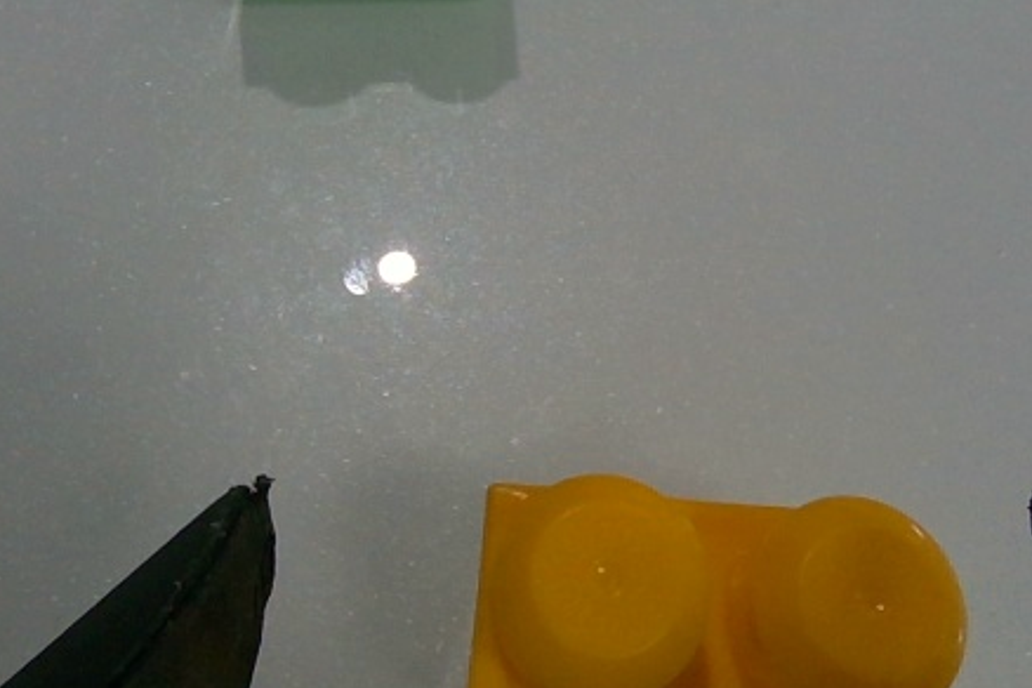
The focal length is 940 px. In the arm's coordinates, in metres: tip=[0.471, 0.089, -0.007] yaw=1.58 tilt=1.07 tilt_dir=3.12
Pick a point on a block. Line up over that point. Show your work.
Block: pixel (646, 613)
Where the gripper would land: (602, 521)
Offset right in the picture: about 0.005 m
Offset up in the picture: about -0.011 m
Picture right, in the arm's axes = (cos(yaw), sin(yaw)) = (cos(1.58), sin(1.58)) = (-0.009, 1.000)
Picture up, in the arm's axes = (-sin(yaw), cos(yaw)) = (-1.000, -0.009)
Move = offset right * picture right + offset up * picture up = 0.005 * (-0.009, 1.000) + (-0.011) * (-1.000, -0.009) = (0.011, 0.005) m
Target = tip + move = (0.471, 0.089) + (0.011, 0.005) = (0.482, 0.094) m
Length of the move = sqrt(0.011^2 + 0.005^2) = 0.012 m
Lined up already (within 0.02 m)? 0.012 < 0.02, so yes
